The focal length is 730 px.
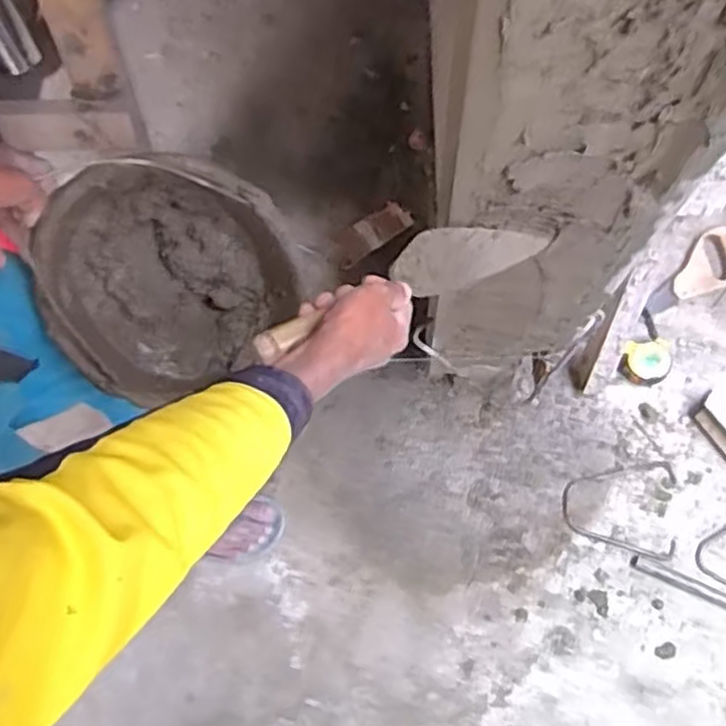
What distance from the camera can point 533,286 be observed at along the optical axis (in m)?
0.79

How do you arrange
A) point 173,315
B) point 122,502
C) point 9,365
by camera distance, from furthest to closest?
point 173,315 → point 9,365 → point 122,502

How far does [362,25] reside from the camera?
1.45 metres

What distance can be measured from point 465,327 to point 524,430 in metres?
0.38

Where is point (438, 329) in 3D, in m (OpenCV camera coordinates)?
(0.099, -0.044, 0.965)

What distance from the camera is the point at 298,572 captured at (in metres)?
1.22

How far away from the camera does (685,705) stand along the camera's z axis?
112.3cm

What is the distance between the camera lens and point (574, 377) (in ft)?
4.16

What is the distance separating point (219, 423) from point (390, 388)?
2.791 ft

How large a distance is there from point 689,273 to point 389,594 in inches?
29.91

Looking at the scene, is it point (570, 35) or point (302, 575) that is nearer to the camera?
point (570, 35)

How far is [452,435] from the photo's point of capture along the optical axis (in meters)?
1.26

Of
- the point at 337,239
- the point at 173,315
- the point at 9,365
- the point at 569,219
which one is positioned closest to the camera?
the point at 9,365

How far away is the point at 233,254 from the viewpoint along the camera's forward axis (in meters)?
0.75

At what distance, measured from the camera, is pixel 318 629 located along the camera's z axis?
119.4 cm

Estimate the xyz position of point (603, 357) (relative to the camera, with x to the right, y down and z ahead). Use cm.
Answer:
(38.3, -0.9, 116.6)

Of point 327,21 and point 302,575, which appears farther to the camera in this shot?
point 327,21

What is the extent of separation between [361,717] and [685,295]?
2.914 feet

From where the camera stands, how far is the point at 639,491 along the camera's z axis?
1.22m

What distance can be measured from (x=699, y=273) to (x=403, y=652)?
32.31 inches

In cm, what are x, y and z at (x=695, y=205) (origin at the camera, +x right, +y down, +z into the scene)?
(38.8, -18.3, 85.5)

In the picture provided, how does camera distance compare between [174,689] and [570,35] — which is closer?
[570,35]

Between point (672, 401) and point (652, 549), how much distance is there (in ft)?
0.83
